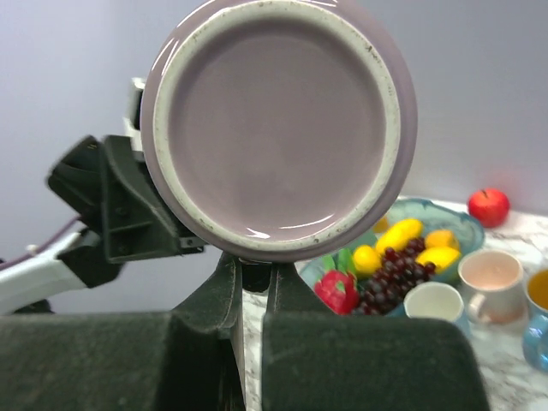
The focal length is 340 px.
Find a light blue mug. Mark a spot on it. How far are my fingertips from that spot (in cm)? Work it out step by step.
Where the fingertips would meet: at (262, 251), depth ≈ 14.9 cm
Light blue mug: at (535, 336), depth ≈ 41.4 cm
Ahead = object depth − fingertip depth = 41.4 − 14.9 = 26.5 cm
Right of the fingertips ≈ 32.9 cm
Down from the fingertips ≈ 14.1 cm
Distance = √(ahead² + right² + down²) = √(26.5² + 32.9² + 14.1²) = 44.5 cm
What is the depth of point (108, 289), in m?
0.813
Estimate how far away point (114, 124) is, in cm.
76.2
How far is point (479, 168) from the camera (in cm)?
71.7
